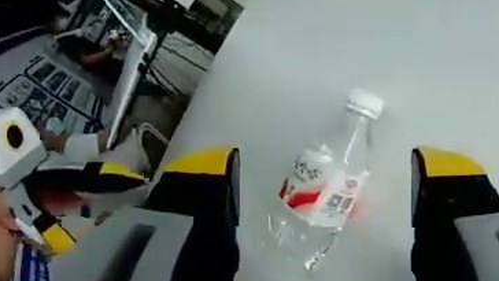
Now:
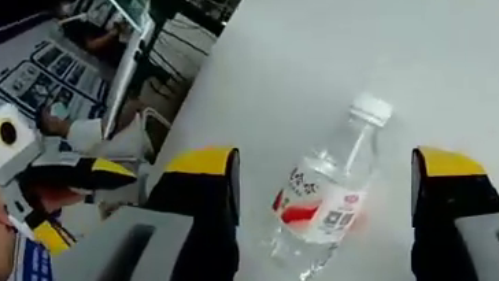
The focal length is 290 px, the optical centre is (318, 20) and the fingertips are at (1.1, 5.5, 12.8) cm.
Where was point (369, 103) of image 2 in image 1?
[362, 98]
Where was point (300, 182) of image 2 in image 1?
[304, 170]
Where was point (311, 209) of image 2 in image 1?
[315, 193]
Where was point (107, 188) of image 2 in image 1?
[115, 191]
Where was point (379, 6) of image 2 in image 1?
[369, 17]
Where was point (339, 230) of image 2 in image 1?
[341, 214]
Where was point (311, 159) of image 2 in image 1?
[312, 151]
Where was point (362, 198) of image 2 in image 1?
[360, 184]
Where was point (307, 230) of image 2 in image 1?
[311, 214]
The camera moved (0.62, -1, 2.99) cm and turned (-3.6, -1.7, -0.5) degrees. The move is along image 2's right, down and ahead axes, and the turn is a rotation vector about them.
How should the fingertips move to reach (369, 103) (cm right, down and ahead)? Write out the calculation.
Same point in image 1: (362, 98)
Lens distortion: small
Corrected for the turn = (362, 98) rotated by (3.6, 1.7, 0.5) degrees = (370, 80)
Parallax in y = 80 − 103 = -23 px
Pixels from centre = 80 − 20 = 60 px
Depth = (focal length × move down − pixels from centre × move ahead) ÷ parallax = (290 × (-1) − 60 × 2.99) ÷ (-23) = (-290 − 179.4) ÷ (-23) = -469.4 ÷ (-23) = 20.4 cm
Right of the camera ≈ 3.7 cm
Down from the camera ≈ 6.1 cm
Offset = (right, down, depth) − fingertips = (3.7, 6.1, 20.4) − (1.1, 5.5, 12.8) = (2.6, 0.6, 7.6) cm
Would closing now pinch that exact spot? no
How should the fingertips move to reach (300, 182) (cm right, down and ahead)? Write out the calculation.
Same point in image 1: (304, 170)
Lens distortion: too large to triangulate
Depth ≈ 17.8 cm
Right of the camera ≈ -1.2 cm
Down from the camera ≈ 11.2 cm
Offset = (right, down, depth) − fingertips = (-1.2, 11.2, 17.8) − (1.1, 5.5, 12.8) = (-2.3, 5.7, 5.0) cm
Would closing now pinch that exact spot? no
